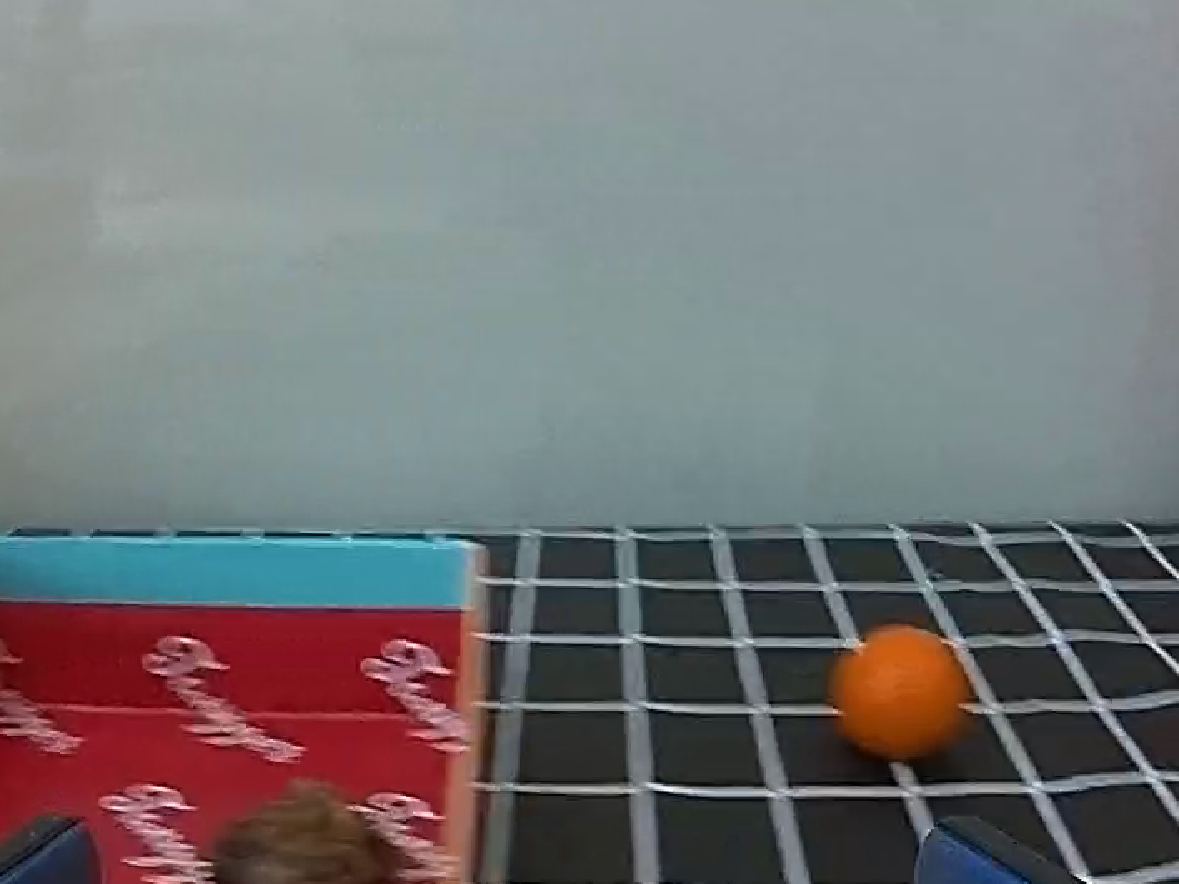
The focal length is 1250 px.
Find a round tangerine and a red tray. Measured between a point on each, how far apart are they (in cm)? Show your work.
Round tangerine: pixel (896, 688), depth ≈ 34.1 cm
Red tray: pixel (147, 688), depth ≈ 37.1 cm
Offset in the image plane ≈ 22.1 cm
Depth offset = 37.1 - 34.1 = 3.0 cm
Total distance = √(offset in the image plane² + depth offset²) = √(22.1² + 3.0²) = 22.3 cm
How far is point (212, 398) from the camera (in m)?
0.55
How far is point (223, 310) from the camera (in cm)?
53.2
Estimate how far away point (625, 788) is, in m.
0.34
